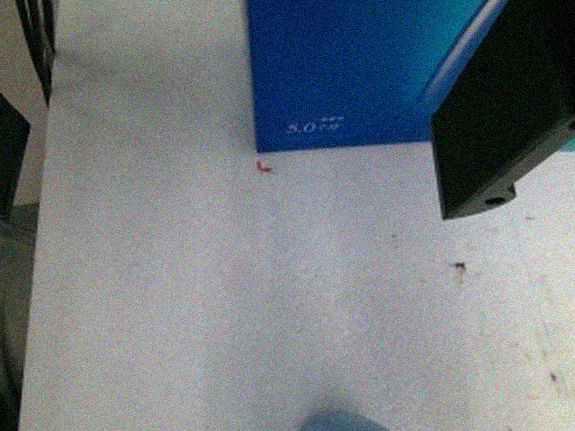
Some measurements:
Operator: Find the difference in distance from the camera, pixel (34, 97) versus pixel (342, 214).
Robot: 31.2 in
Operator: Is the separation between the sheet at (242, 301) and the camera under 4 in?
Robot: no
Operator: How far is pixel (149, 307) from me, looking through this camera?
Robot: 9.8 in
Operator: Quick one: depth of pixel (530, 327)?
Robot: 9.9 in
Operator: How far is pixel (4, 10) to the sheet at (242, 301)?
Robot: 52.9 in
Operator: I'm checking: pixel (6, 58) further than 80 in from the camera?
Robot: no
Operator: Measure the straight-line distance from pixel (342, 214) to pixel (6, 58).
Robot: 48.0 in
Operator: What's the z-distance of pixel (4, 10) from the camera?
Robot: 45.6 in
